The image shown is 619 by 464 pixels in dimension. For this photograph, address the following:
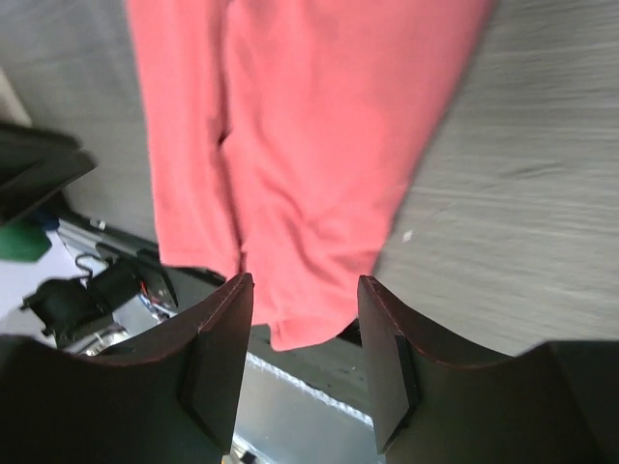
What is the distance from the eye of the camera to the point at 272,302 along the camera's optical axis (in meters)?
0.338

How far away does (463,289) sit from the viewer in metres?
0.240

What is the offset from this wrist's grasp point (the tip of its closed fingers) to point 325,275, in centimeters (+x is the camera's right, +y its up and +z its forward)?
(1.3, -1.4, 12.8)

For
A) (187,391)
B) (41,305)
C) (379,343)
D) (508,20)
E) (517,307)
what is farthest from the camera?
(41,305)

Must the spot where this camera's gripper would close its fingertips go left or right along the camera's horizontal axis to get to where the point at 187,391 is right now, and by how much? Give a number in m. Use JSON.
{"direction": "left", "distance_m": 0.020}

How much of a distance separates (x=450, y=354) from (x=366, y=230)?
180 millimetres

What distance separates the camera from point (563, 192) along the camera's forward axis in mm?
175

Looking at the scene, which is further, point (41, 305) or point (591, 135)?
point (41, 305)

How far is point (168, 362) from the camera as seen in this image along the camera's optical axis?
0.202 ft

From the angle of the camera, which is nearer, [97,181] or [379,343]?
[379,343]

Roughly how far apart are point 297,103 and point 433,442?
0.198m

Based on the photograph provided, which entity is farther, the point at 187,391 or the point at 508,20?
the point at 508,20

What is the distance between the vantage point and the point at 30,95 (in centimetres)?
47.8

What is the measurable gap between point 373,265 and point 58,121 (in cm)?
44.5

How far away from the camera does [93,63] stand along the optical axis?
35.3 centimetres

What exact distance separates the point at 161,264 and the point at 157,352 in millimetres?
488

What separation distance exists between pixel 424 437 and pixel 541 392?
3.9 centimetres

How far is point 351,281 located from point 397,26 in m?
0.165

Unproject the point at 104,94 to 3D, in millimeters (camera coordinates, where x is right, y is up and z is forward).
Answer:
(-203, 136, 370)

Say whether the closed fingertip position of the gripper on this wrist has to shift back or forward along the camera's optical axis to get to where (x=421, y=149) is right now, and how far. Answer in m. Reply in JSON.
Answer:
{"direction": "forward", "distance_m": 0.047}

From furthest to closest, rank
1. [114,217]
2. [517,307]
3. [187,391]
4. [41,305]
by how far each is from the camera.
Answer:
[114,217] → [41,305] → [517,307] → [187,391]

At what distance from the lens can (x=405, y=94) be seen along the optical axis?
0.607ft

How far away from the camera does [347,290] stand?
27.9 cm

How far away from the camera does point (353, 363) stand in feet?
1.194

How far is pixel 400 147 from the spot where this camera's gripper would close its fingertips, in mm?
96

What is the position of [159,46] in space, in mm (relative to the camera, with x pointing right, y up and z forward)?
(-112, 136, 276)

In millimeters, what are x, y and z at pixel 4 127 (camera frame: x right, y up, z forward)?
(-232, 79, 284)
